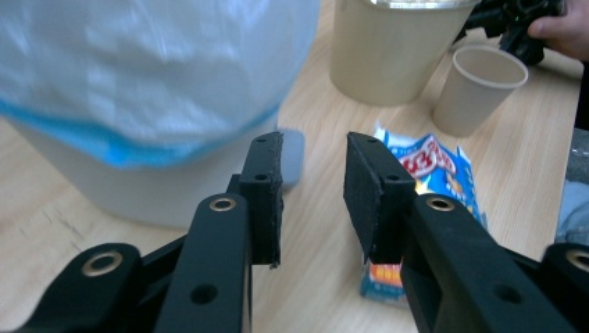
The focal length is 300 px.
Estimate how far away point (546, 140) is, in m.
0.367
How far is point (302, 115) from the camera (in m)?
0.372
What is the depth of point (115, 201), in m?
0.249
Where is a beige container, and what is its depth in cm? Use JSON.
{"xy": [393, 35], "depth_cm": 30.7}
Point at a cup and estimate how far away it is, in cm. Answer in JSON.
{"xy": [488, 72], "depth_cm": 34.5}
